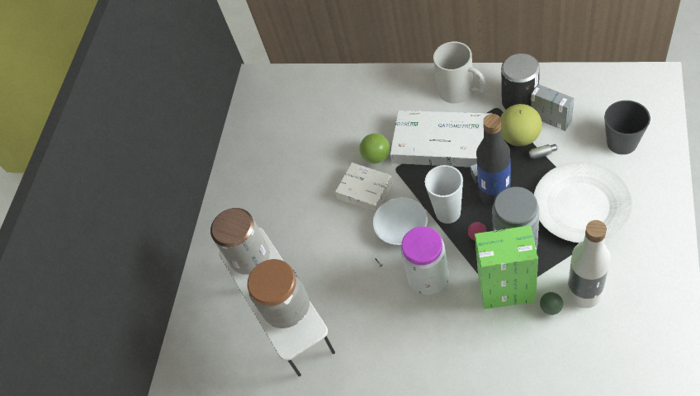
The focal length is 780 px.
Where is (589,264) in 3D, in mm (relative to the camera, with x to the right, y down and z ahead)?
(380, 105, 1231)

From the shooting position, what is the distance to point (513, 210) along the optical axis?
4.301 ft

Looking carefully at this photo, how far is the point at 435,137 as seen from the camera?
1561 mm

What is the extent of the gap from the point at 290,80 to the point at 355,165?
12.24 inches

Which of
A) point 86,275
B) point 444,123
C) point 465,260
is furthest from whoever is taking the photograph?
point 444,123

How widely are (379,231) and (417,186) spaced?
0.429 feet

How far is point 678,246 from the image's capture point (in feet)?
4.549

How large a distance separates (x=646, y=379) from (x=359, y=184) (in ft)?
2.063

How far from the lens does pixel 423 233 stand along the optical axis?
1.340 metres

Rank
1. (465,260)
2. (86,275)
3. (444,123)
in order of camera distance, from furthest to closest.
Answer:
(444,123) → (465,260) → (86,275)

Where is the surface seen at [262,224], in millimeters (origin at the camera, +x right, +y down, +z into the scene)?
(-177, 54, 1566)

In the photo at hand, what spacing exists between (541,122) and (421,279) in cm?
41.0

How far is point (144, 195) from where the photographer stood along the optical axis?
1.377m

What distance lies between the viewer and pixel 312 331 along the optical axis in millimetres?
1275

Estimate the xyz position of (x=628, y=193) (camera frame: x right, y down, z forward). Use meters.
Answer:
(0.514, -0.008, 1.433)

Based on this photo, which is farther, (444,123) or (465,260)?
(444,123)

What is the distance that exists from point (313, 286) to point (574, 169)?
546mm

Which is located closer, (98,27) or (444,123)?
(98,27)

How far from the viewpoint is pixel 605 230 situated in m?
1.174

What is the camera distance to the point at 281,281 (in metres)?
1.218

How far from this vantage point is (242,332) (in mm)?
1448

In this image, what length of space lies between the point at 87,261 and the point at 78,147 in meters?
0.180
